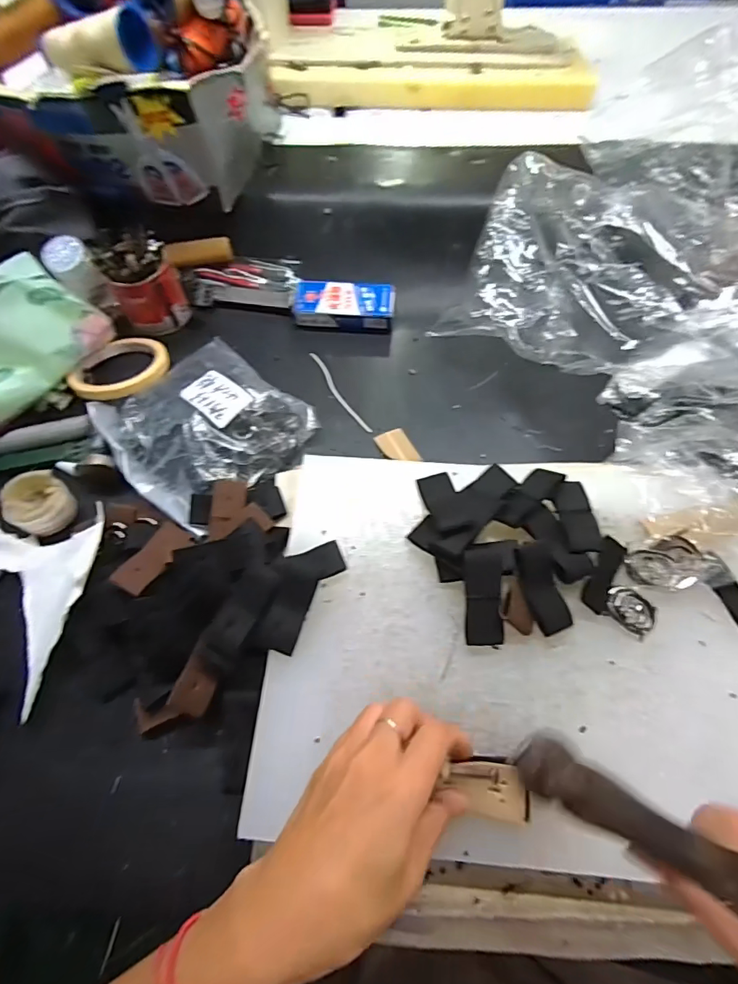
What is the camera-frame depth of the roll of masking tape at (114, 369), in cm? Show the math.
Edge pixels: (73, 392), (165, 346)
Real size across the line of sight ≈ 10.1 cm
Size in the image = √((165 - 73)² + (392 - 346)²) = 103 px
Focal length ≈ 480 px
Depth = focal length · real size / size in the image = 480 · 10.1 / 103 = 47.1 cm
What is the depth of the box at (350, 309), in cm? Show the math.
Edge pixels: (292, 304), (394, 309)
Real size across the line of sight ≈ 11.1 cm
Size in the image = √((394 - 292)² + (309 - 304)²) = 102 px
Depth = focal length · real size / size in the image = 480 · 11.1 / 102 = 52.2 cm
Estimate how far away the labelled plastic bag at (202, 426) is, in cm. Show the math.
Edge pixels: (150, 505), (296, 398)
Real size across the line of sight ≈ 16.6 cm
Size in the image = √((296 - 150)² + (505 - 398)²) = 181 px
Depth = focal length · real size / size in the image = 480 · 16.6 / 181 = 44.0 cm
